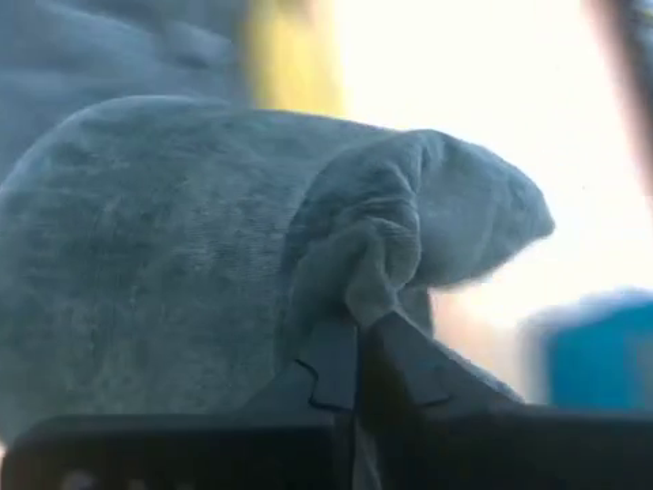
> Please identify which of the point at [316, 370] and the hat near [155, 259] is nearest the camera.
the point at [316, 370]
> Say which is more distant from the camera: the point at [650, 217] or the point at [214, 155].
the point at [650, 217]
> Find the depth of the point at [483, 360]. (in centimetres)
28.5cm
